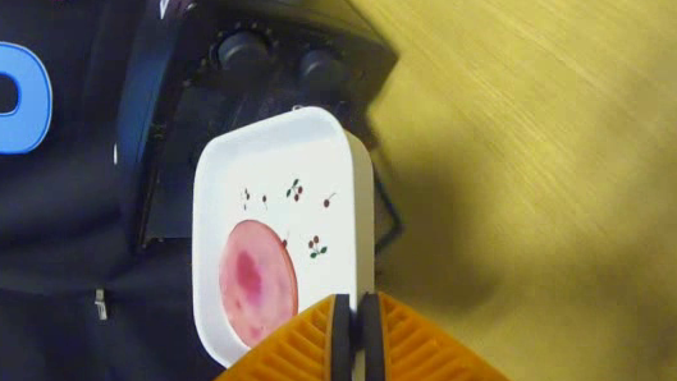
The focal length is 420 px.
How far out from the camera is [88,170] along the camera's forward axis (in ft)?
2.987

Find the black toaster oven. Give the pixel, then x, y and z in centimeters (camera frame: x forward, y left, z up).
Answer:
(250, 62), at (26.6, 6.1, 9.7)

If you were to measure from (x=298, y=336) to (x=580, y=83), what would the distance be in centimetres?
22.6

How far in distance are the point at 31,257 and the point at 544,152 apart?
117.3 cm

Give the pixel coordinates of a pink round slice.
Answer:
[256,280]

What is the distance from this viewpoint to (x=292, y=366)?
0.353 feet

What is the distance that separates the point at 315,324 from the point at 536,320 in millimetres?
186

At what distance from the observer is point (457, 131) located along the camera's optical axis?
1.009ft

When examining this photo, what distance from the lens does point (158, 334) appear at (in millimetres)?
995

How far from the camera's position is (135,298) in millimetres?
1013

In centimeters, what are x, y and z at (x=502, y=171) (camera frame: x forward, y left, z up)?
(27.4, -11.3, 1.2)

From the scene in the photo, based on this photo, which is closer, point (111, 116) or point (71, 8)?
point (71, 8)

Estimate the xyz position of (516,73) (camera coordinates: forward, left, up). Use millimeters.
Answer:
(260, -123, 90)

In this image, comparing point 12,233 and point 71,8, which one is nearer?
point 71,8

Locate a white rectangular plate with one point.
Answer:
(287, 200)

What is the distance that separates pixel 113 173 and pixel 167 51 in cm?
81.6

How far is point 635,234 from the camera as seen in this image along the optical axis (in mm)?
195

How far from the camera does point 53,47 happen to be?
0.662 meters

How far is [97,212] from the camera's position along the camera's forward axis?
95.5 cm

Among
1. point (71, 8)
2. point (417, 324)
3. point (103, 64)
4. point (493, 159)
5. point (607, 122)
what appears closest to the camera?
point (417, 324)
